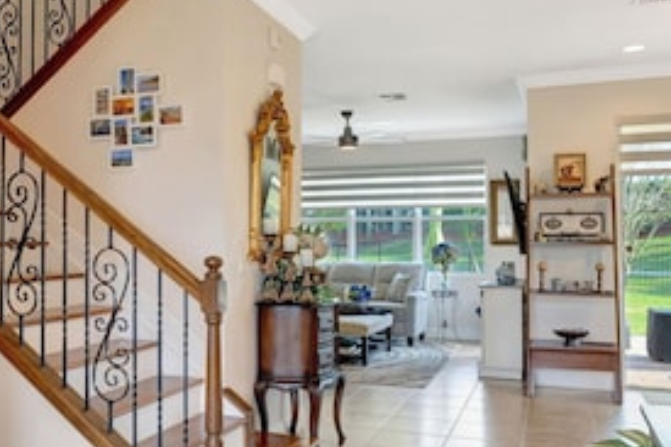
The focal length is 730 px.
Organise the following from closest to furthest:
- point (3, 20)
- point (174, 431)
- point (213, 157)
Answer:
point (174, 431) → point (213, 157) → point (3, 20)

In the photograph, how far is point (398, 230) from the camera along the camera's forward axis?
1105 cm

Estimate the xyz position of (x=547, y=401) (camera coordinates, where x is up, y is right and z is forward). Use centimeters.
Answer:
(-148, 171, 624)

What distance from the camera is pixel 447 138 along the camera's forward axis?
34.3ft

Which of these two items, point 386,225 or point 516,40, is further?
point 386,225

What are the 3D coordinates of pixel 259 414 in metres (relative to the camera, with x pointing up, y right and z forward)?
(-1.11, -0.45, 4.16)

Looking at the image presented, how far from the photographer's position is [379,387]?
679cm

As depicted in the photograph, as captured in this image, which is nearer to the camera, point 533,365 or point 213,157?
point 213,157

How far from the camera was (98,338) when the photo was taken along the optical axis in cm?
369

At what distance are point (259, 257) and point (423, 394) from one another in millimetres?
2842

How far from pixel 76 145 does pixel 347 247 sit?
7302mm

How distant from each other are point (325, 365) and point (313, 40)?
2.53 metres

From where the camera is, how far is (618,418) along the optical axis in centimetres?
572

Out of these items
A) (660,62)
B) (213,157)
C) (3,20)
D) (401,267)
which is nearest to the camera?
(213,157)

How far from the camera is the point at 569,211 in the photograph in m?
6.82

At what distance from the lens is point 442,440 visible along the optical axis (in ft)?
16.1

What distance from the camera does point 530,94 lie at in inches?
269

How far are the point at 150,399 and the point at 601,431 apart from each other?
347 centimetres

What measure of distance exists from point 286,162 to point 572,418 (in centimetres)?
291

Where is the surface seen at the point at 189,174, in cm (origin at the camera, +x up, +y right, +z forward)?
(27, -82, 397)

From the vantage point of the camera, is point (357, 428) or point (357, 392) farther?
point (357, 392)

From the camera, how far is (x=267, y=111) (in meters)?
4.35

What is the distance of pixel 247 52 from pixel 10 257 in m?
1.81
